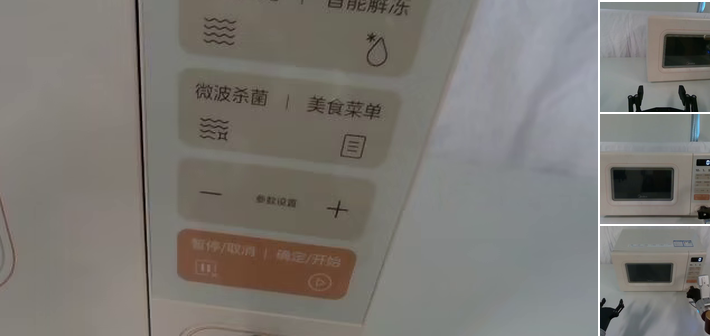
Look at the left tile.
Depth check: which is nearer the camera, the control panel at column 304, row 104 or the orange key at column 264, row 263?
the control panel
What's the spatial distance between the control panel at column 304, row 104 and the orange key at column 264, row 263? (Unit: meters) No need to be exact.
0.06m
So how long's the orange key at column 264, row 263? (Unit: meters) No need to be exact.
0.06m
